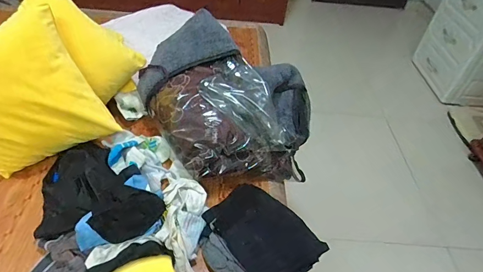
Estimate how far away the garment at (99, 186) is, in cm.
79.1
